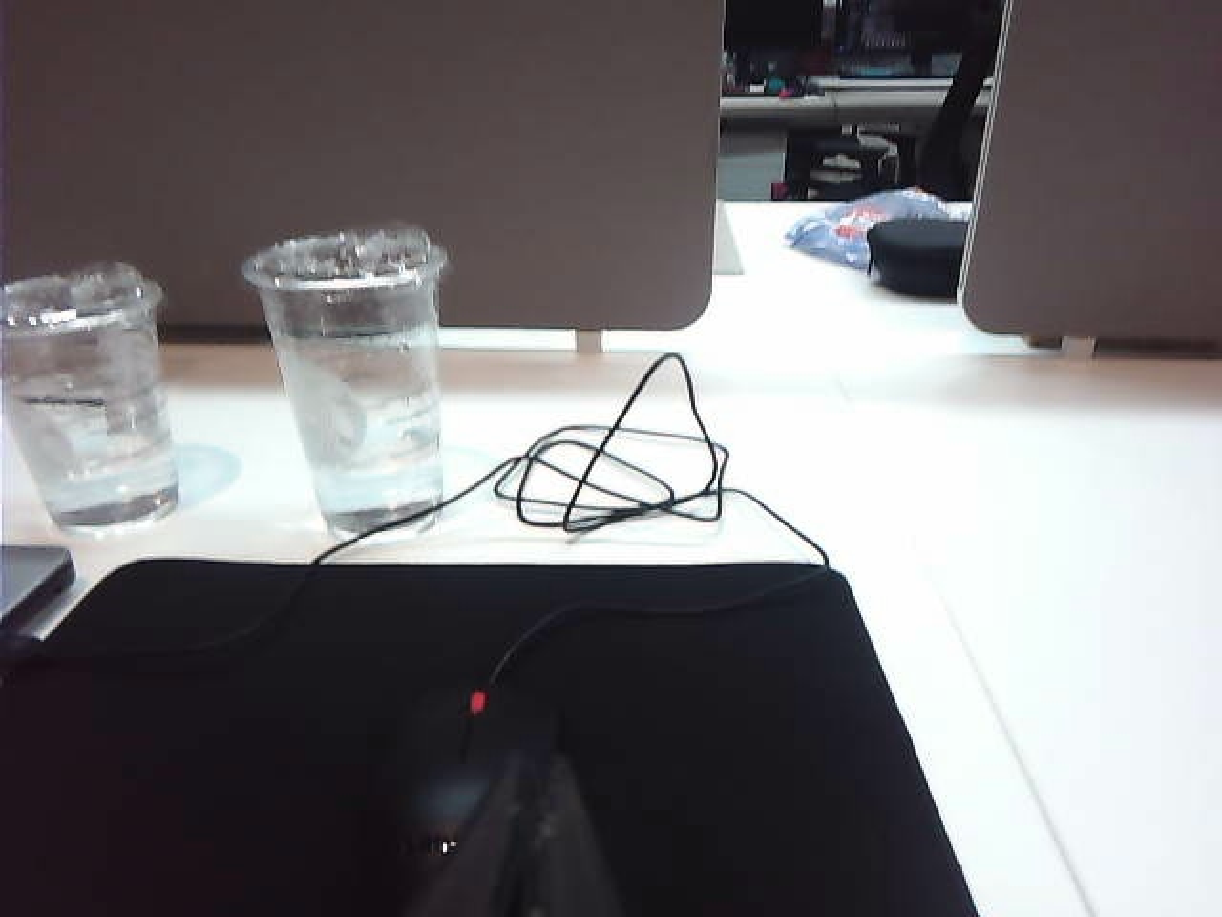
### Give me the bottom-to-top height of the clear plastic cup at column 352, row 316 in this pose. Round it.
15 cm.

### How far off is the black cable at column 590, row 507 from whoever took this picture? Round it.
49 cm.

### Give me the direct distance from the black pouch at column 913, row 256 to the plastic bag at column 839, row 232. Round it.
20 cm.

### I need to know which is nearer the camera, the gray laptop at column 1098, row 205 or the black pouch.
The gray laptop.

